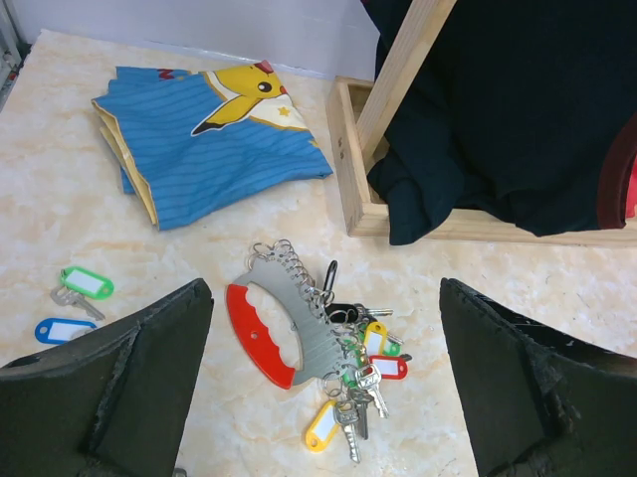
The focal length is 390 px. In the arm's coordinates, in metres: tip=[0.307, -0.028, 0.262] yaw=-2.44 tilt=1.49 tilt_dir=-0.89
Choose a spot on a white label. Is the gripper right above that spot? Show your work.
White label: at (78, 278)
Spot straight below the gripper: (259, 415)
Error right in the picture ≈ -0.181 m
Error up in the picture ≈ 0.105 m
Picture right, in the arm's axes = (cos(yaw), sin(yaw)) = (cos(-2.44), sin(-2.44)) = (-0.764, -0.645)
Picture up, in the arm's axes = (-sin(yaw), cos(yaw)) = (0.645, -0.764)
Move = error right × picture right + error up × picture up = -0.181 × (-0.764, -0.645) + 0.105 × (0.645, -0.764) = (0.206, 0.037) m
Goal = tip + move = (0.307, -0.028) + (0.206, 0.037) = (0.513, 0.009) m
Length of the move = √(0.206² + 0.037²) = 0.209 m
Lined up (within 0.02 m)? 0.209 ≥ 0.02, so no
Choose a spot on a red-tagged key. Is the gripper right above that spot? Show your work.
Red-tagged key: at (392, 367)
Spot straight below the gripper: (259, 415)
Error right in the picture ≈ 0.130 m
Error up in the picture ≈ 0.053 m
Picture right, in the arm's axes = (cos(yaw), sin(yaw)) = (cos(-2.44), sin(-2.44)) = (-0.764, -0.645)
Picture up, in the arm's axes = (-sin(yaw), cos(yaw)) = (0.645, -0.764)
Move = error right × picture right + error up × picture up = 0.130 × (-0.764, -0.645) + 0.053 × (0.645, -0.764) = (-0.065, -0.124) m
Goal = tip + move = (0.307, -0.028) + (-0.065, -0.124) = (0.242, -0.152) m
Length of the move = √((-0.065)² + (-0.124)²) = 0.140 m
Lined up (within 0.02 m)? 0.140 ≥ 0.02, so no
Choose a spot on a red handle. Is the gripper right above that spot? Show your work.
Red handle: at (253, 335)
Spot straight below the gripper: (259, 415)
Error right in the picture ≈ -0.014 m
Error up in the picture ≈ 0.072 m
Picture right, in the arm's axes = (cos(yaw), sin(yaw)) = (cos(-2.44), sin(-2.44)) = (-0.764, -0.645)
Picture up, in the arm's axes = (-sin(yaw), cos(yaw)) = (0.645, -0.764)
Move = error right × picture right + error up × picture up = -0.014 × (-0.764, -0.645) + 0.072 × (0.645, -0.764) = (0.057, -0.046) m
Goal = tip + move = (0.307, -0.028) + (0.057, -0.046) = (0.364, -0.074) m
Length of the move = √(0.057² + (-0.046)²) = 0.073 m
Lined up (within 0.02 m)? 0.073 ≥ 0.02, so no
